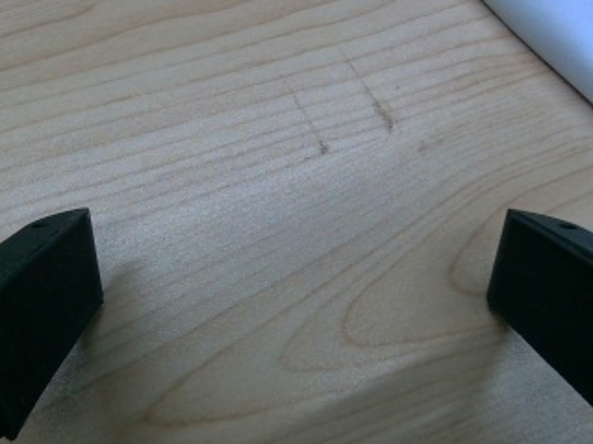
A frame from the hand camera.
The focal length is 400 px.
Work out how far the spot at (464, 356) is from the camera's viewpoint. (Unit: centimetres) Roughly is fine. Close to 9 cm.
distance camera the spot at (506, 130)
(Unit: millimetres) 121 mm.
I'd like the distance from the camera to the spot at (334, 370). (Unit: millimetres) 90 mm from the camera.
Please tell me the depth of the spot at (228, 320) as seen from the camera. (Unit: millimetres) That's 93 mm.
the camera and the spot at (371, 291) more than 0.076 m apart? Yes.
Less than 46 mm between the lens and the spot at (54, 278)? No.
